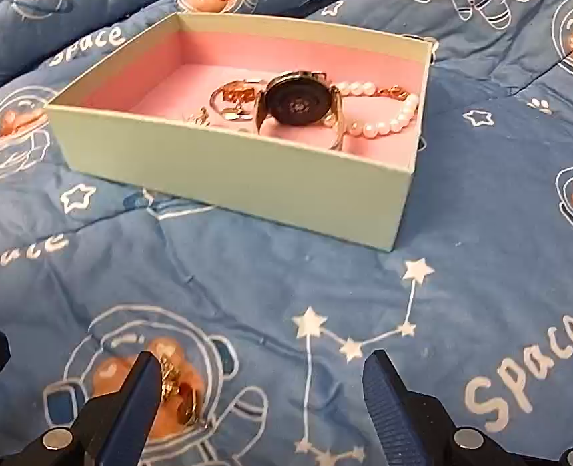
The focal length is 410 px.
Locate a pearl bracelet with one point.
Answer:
[385, 117]

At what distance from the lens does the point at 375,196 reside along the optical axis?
16.7 cm

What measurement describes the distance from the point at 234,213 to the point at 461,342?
0.402 ft

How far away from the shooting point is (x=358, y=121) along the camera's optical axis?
259 millimetres

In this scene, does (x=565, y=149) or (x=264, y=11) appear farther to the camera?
(x=264, y=11)

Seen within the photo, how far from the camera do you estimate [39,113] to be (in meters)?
0.269

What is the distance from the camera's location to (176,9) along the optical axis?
316mm

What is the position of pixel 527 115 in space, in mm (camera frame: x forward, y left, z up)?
(263, -183, 90)

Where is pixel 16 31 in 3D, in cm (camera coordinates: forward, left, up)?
(27.0, 23.2, 18.1)

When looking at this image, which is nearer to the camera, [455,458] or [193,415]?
[455,458]

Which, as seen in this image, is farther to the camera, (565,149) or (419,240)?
(565,149)

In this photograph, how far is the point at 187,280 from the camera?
6.92 inches

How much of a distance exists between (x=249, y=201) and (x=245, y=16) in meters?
0.167

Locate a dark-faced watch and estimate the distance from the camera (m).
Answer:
[299, 104], 0.239 m

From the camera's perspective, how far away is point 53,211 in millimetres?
207

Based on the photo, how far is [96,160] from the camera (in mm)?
216

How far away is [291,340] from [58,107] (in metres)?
0.175

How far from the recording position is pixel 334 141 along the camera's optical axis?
0.246 m
